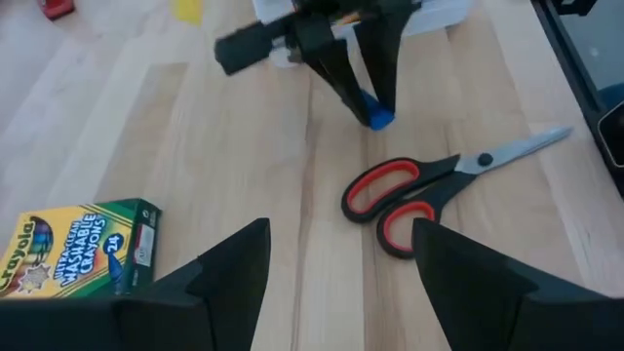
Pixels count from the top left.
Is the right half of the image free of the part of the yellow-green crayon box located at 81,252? Yes
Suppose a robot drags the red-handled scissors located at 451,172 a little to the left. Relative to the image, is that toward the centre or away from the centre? Toward the centre
